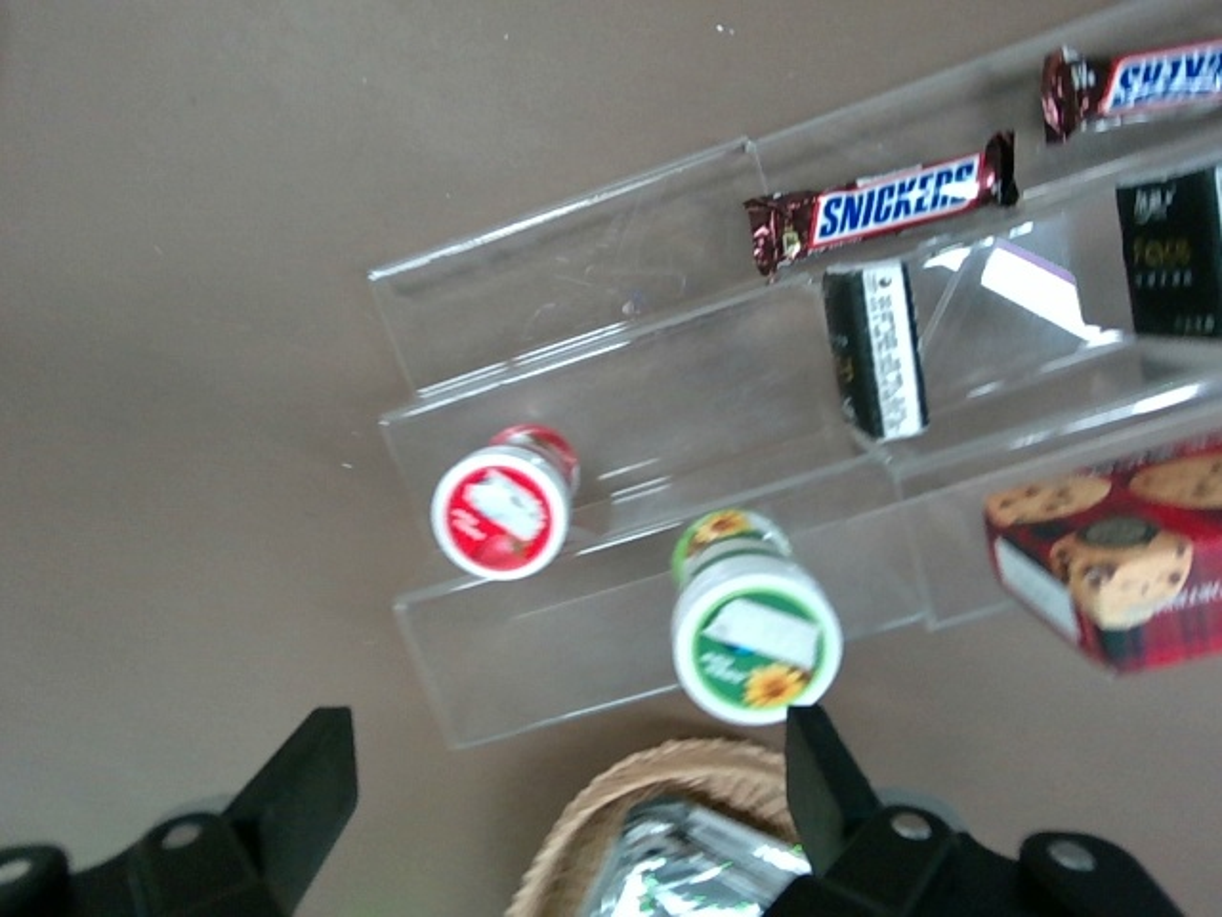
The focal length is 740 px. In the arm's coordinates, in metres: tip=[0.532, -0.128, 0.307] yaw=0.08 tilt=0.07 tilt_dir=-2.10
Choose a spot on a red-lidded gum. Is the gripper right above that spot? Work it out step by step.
Red-lidded gum: pixel (505, 512)
Where the gripper would land: (626, 450)
Error right in the image ≈ -0.044 m
Error up in the image ≈ 0.007 m (measured in the arm's xy plane; from this camera angle, the point appears below the landing spot)
Image right, in the arm's axes = (cos(yaw), sin(yaw)) = (cos(0.08), sin(0.08)) = (0.997, 0.080)
Image up, in the arm's axes = (-sin(yaw), cos(yaw)) = (-0.080, 0.997)
Move = error right × image right + error up × image up = -0.044 × (0.997, 0.080) + 0.007 × (-0.080, 0.997) = (-0.044, 0.003) m
New position = tip + move = (0.532, -0.128) + (-0.044, 0.003) = (0.488, -0.125) m
Length of the move = √((-0.044)² + 0.003²) = 0.044 m
Lined up (within 0.02 m)? 0.044 ≥ 0.02, so no
